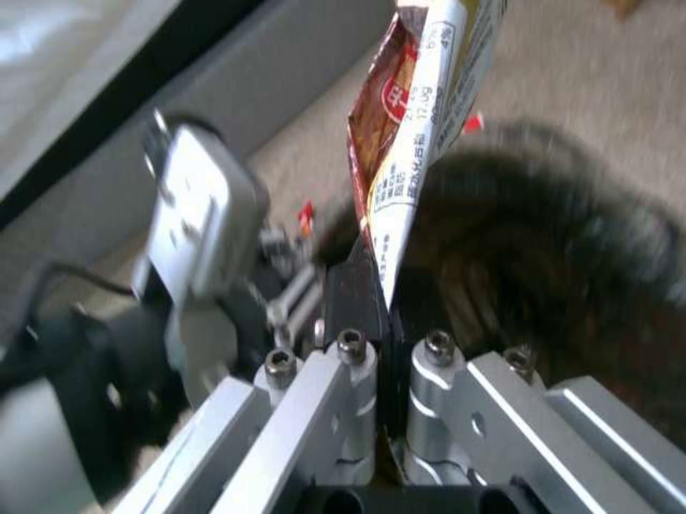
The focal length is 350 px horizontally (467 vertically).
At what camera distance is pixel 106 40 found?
585mm

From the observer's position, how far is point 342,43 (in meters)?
0.777

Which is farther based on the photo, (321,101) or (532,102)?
(321,101)

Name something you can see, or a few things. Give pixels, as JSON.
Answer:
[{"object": "yellow-brown snack wrapper", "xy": [415, 136]}]

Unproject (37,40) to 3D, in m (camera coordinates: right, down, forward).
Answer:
(-0.490, -0.260, 0.546)

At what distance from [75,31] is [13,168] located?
0.255 meters

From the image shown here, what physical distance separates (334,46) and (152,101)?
0.392 meters

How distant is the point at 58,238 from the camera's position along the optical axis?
0.786 m

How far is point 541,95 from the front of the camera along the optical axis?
2.119 ft

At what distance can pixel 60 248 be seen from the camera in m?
0.802

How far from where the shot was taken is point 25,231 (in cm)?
74.1

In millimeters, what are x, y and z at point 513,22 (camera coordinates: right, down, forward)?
(363, -380, 739)

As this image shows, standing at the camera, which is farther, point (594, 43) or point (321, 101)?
point (321, 101)

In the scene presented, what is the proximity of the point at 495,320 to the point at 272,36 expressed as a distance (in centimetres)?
57.9

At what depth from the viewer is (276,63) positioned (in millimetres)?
730

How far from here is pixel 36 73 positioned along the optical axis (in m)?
0.570

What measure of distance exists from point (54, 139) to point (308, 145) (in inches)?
19.39

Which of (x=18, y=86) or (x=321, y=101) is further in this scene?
(x=321, y=101)
